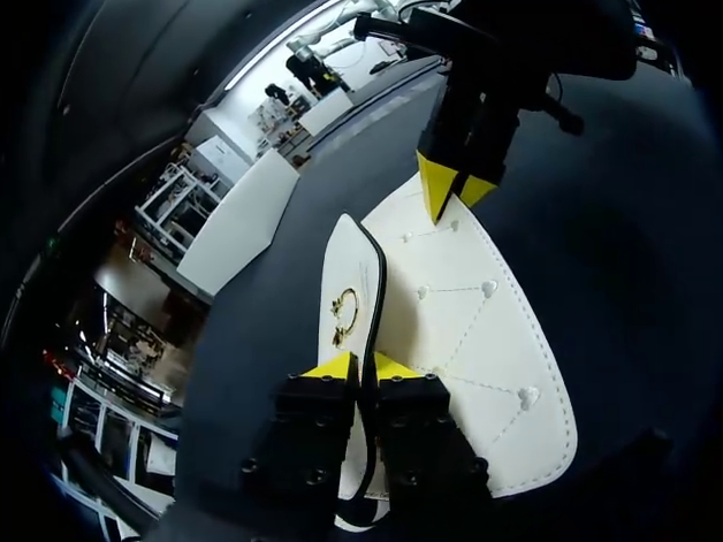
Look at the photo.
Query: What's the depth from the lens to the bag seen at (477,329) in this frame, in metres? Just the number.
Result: 0.090
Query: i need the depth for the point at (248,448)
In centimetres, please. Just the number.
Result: 20.6
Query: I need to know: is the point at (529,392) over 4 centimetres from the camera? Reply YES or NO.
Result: YES
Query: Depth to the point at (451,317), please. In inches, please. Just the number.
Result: 4.0
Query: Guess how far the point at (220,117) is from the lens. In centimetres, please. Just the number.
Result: 421.3
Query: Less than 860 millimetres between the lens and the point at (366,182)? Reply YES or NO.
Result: YES
